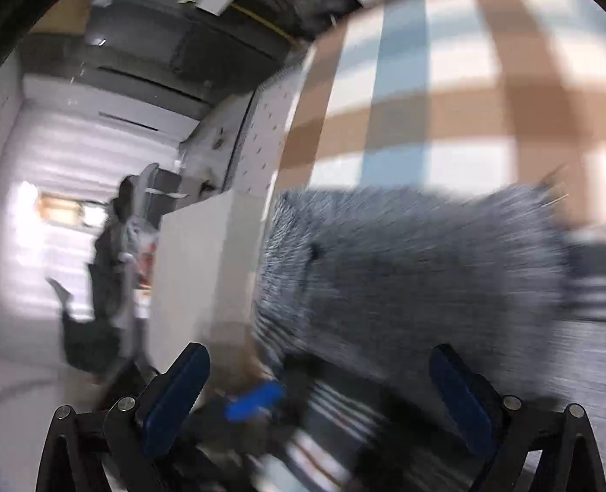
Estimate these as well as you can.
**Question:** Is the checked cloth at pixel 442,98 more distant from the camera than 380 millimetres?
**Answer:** no

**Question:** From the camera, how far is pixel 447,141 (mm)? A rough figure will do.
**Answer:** 158

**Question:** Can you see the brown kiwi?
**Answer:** no

